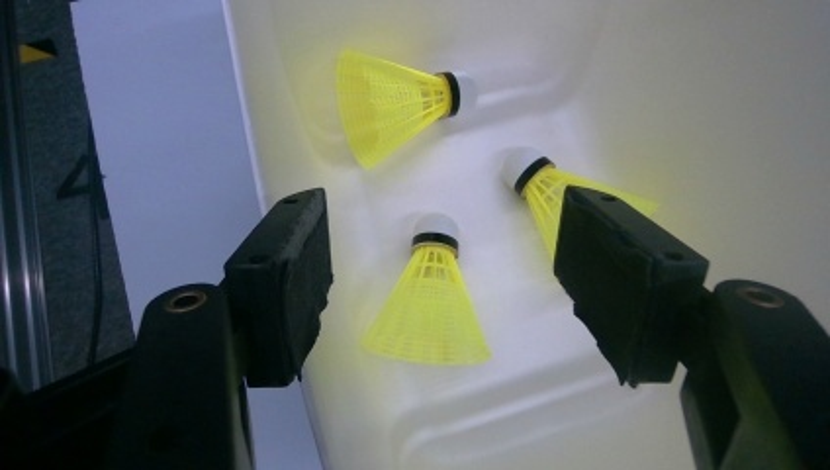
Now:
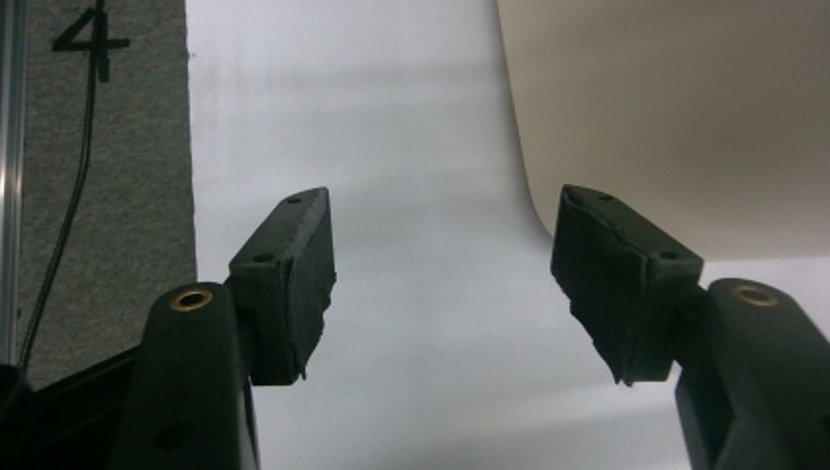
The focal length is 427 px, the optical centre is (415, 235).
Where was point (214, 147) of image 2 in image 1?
hidden
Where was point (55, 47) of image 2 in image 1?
[59, 196]
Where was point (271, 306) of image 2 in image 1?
on the gripper
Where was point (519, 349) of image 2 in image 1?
out of view
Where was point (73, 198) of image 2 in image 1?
[94, 329]
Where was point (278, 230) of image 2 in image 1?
on the gripper
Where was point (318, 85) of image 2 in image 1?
hidden
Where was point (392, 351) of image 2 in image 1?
out of view
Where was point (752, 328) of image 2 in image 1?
on the gripper
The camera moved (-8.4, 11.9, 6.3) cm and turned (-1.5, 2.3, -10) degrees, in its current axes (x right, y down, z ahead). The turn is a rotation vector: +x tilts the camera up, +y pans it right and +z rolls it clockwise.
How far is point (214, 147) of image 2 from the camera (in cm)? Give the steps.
Match in image 1: hidden, so can't triangulate
Depth by eye: about 16.7 cm
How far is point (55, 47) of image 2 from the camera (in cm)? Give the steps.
Match in image 1: (59, 196)
Lens distortion: small
Without the rotation = (59, 196) rotated by (1.5, -2.3, 10) degrees = (41, 118)
Disparity in y = 118 - 47 = 71 px
Pixels from centre = 118 - 235 = -117 px
Depth = (focal length * move down - pixels from centre * move ahead) / disparity = (427 * 11.9 - (-117) * 6.3) / 71 = (5081.3 - (-737.1)) / 71 = 5818.4 / 71 = 81.9 cm
